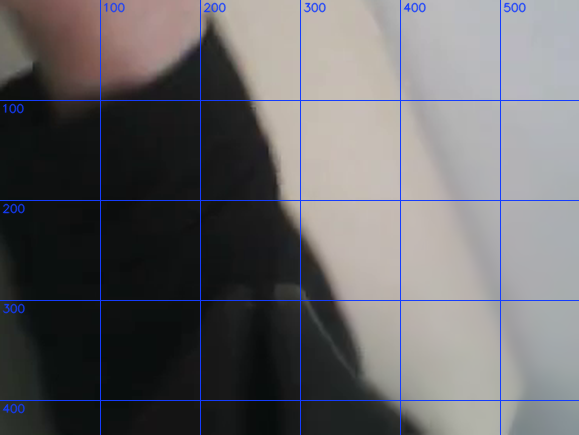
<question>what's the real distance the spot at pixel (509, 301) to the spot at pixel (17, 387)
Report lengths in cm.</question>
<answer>51.4 cm</answer>
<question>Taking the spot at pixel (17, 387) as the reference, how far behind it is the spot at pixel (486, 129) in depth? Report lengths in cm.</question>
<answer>29.4 cm</answer>
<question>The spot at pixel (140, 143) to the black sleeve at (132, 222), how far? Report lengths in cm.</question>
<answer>2.3 cm</answer>
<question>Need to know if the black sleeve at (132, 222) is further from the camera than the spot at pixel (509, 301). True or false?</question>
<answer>false</answer>
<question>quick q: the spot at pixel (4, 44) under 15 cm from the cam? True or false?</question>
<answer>false</answer>
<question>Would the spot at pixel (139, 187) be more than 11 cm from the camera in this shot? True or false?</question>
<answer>true</answer>
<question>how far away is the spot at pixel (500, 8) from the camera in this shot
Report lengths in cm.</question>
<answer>51.7 cm</answer>
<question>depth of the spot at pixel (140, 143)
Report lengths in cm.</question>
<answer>20.5 cm</answer>
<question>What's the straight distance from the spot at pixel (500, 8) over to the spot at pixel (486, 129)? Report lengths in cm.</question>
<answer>11.0 cm</answer>
